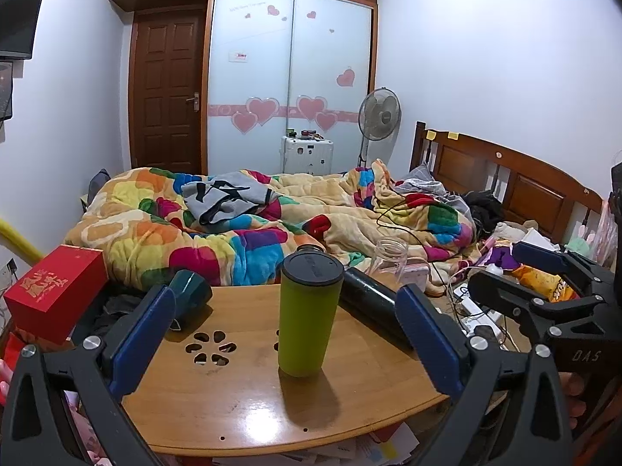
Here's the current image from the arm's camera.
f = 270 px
depth of the colourful blanket (inches): 28.7
the lime-green cup breadth (inches): 2.3
the lime-green cup depth (inches): 9.9
